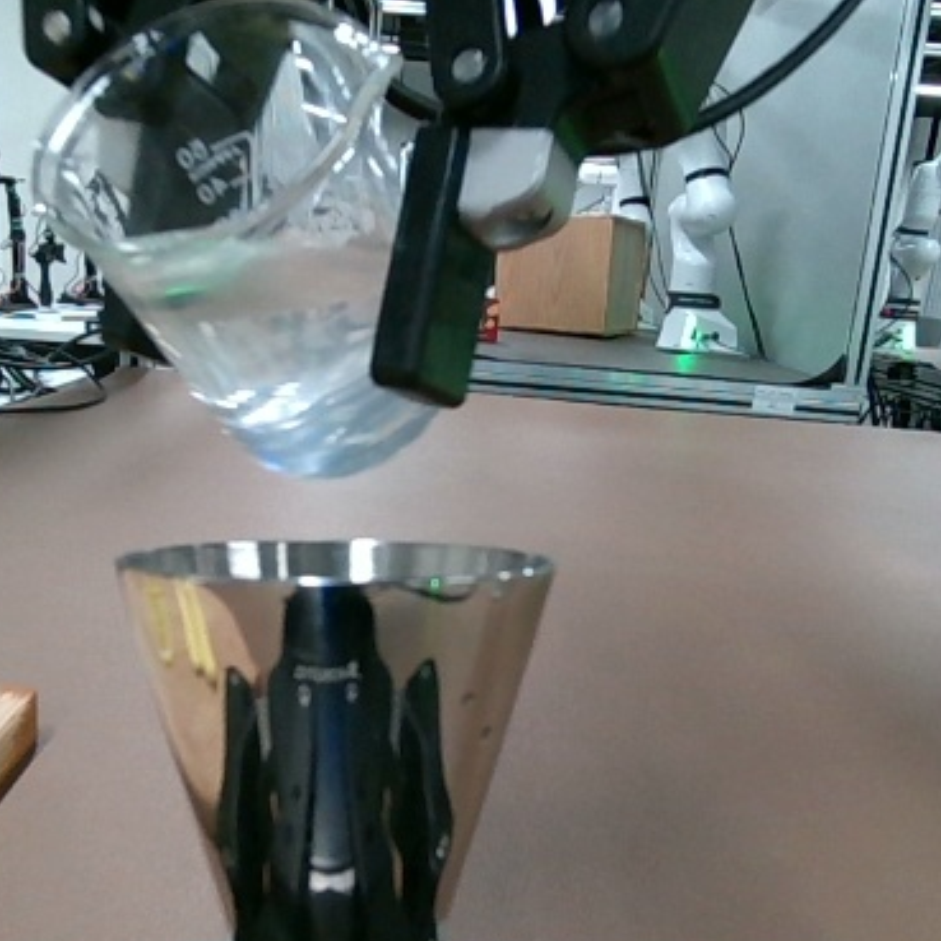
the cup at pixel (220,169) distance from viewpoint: 22.4 centimeters.
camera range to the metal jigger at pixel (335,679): 9.7 centimeters.
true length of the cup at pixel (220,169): 10.4 centimeters.
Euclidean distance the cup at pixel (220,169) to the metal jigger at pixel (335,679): 16.4 centimeters.
